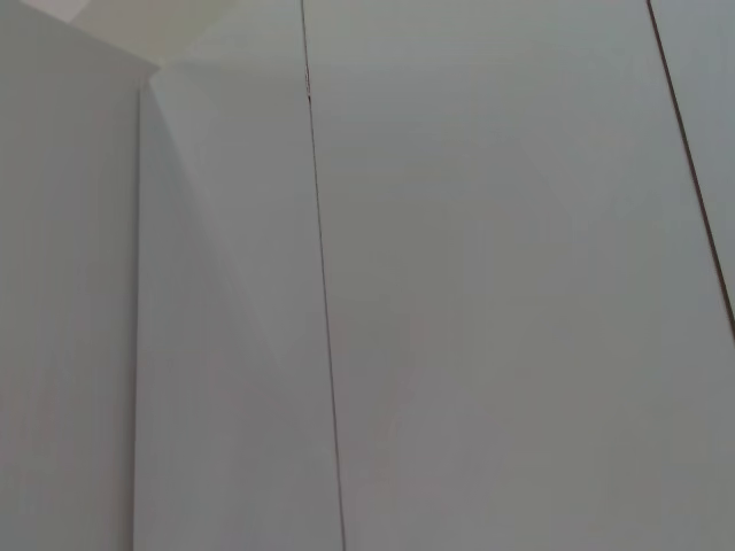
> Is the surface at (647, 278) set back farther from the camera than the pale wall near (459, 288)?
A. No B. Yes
A
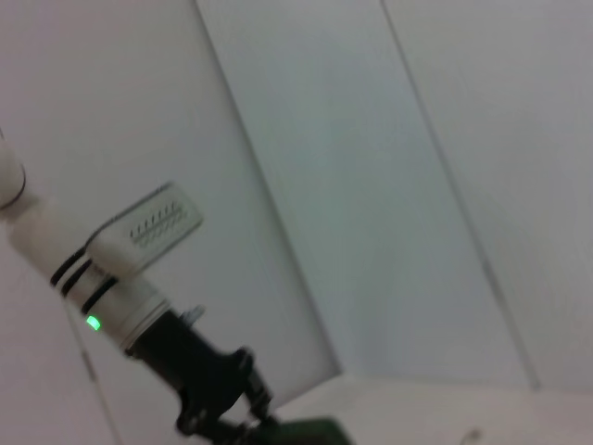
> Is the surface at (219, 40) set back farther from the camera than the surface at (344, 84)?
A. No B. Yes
B
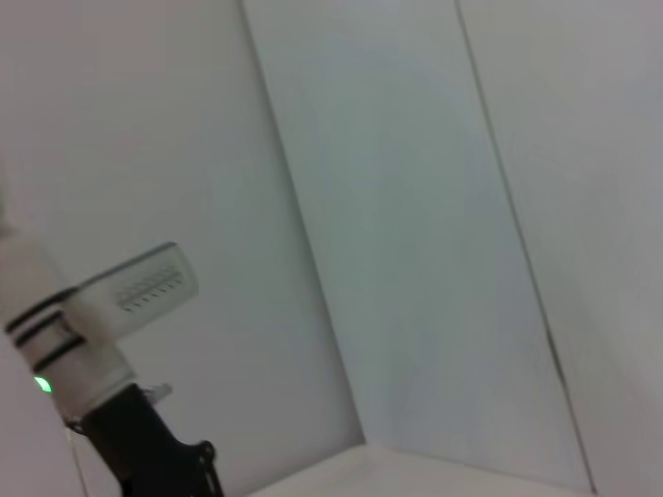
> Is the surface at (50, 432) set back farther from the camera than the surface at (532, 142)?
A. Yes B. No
A
